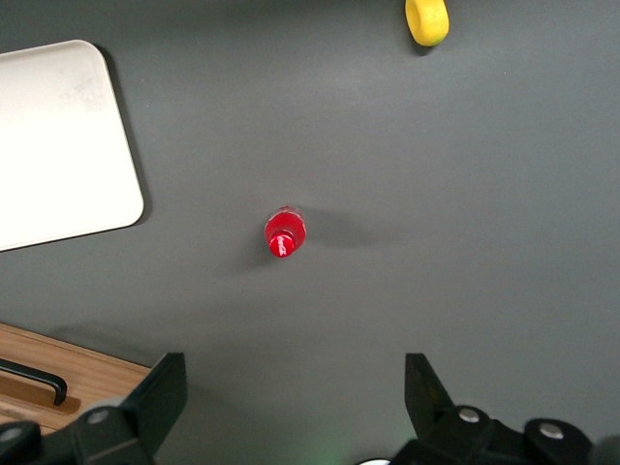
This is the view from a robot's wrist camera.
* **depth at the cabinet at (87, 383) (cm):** 54.3
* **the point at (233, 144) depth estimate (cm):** 56.8
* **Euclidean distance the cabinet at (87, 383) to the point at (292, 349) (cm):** 30.9
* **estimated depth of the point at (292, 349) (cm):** 63.2
